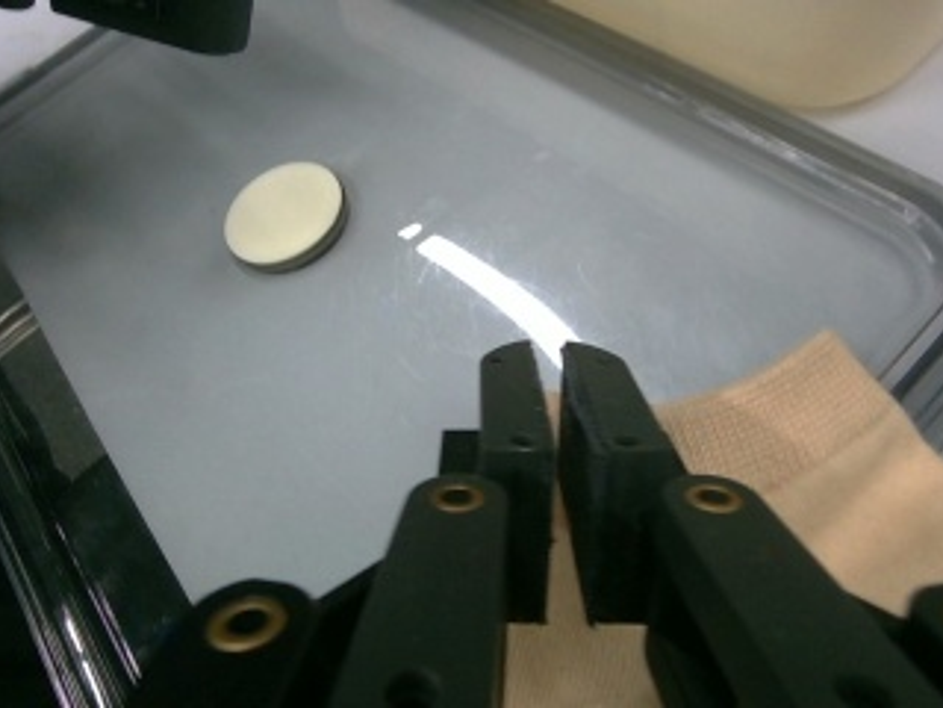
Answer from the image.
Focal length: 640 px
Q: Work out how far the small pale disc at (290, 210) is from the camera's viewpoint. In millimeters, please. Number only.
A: 176
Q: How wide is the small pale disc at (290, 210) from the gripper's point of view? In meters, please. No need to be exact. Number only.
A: 0.03
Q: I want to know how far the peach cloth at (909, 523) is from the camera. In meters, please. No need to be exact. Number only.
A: 0.10
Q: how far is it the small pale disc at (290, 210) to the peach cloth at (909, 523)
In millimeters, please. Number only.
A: 158
